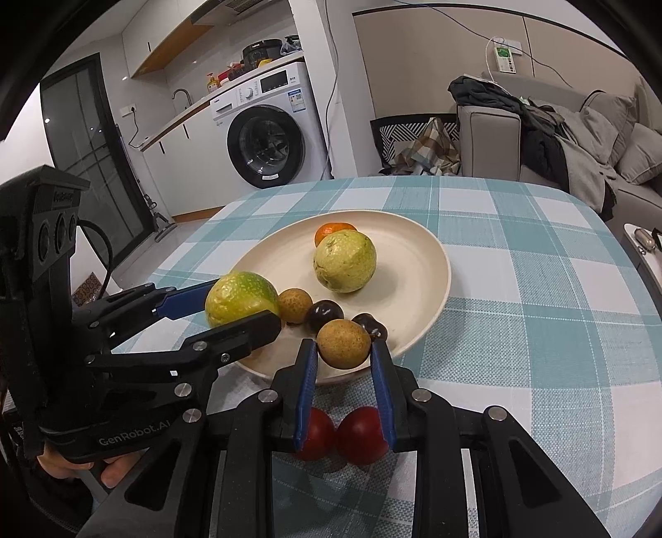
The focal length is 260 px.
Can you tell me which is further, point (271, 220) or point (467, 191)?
point (271, 220)

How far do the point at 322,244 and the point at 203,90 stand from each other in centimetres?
235.3

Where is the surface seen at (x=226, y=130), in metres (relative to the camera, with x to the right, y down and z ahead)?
(-0.642, -0.852, 1.093)

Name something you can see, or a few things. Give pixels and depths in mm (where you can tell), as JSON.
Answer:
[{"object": "yellow guava", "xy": [344, 261], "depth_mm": 176}, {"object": "mandarin", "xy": [333, 230]}, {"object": "large green-yellow citrus", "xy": [240, 296], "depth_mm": 139}, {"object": "small tan longan", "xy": [343, 343], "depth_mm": 114}, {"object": "cream plate", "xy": [418, 265], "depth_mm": 210}, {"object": "washing machine", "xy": [265, 132], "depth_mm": 1257}]

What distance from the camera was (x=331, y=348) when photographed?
114 mm

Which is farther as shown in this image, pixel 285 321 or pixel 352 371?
pixel 285 321

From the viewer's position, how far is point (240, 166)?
1.210m

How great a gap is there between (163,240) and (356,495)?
2391mm

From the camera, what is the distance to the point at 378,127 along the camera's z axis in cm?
131.8

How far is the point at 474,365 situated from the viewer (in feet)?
0.463

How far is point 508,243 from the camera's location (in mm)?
218

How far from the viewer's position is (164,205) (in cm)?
189.1

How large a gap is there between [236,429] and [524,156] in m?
0.984

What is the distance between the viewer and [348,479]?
0.353 ft

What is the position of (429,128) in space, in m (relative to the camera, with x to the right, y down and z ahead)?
(0.502, -0.920, 1.206)

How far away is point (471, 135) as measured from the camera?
2.147 feet

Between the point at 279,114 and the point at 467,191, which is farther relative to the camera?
the point at 279,114

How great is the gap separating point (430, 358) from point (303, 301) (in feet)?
0.315
